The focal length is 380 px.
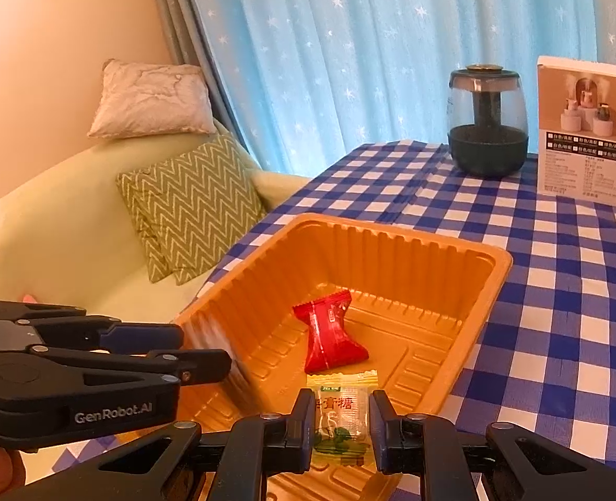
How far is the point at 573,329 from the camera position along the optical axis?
26.5cm

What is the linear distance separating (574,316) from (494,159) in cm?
30.1

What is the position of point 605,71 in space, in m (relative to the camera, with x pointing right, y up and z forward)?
(0.354, 0.241, 0.342)

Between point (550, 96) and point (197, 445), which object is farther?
point (550, 96)

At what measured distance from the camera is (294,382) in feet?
0.979

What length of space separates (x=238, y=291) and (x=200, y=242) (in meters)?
0.864

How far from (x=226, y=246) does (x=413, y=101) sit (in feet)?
2.238

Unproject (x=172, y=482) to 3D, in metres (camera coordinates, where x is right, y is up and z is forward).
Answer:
(-0.028, -0.044, 0.064)

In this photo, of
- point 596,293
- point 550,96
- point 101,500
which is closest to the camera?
point 101,500

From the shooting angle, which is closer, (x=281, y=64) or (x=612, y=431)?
(x=612, y=431)

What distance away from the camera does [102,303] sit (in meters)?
1.151

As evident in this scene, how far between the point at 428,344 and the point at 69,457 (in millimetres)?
340

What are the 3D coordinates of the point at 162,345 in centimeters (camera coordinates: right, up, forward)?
(-8.9, -5.5, 22.1)

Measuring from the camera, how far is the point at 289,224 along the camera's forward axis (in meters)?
0.385

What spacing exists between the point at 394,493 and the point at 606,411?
0.162 meters

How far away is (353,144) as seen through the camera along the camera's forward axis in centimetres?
109.0

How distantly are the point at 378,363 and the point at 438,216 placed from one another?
0.236 metres

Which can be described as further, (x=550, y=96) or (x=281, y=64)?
(x=281, y=64)

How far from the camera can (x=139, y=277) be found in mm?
1217

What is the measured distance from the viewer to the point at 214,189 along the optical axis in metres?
1.183

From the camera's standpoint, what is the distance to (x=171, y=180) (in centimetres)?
113.4

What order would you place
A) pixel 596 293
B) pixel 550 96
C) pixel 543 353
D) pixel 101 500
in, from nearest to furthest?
1. pixel 101 500
2. pixel 543 353
3. pixel 596 293
4. pixel 550 96

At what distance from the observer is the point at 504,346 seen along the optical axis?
27.5 centimetres
